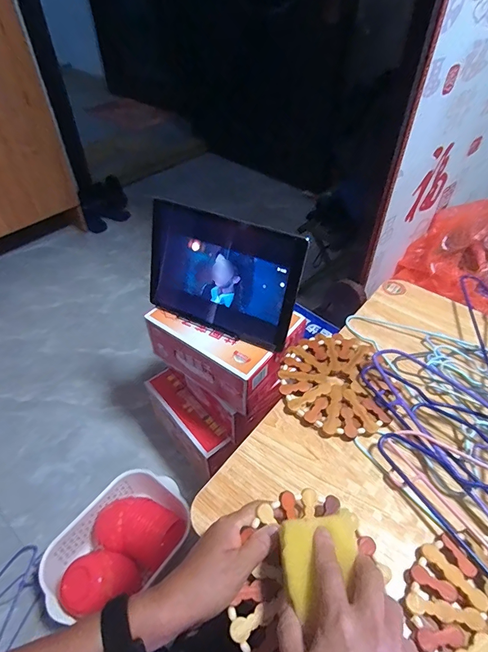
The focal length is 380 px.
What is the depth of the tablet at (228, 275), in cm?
71.1
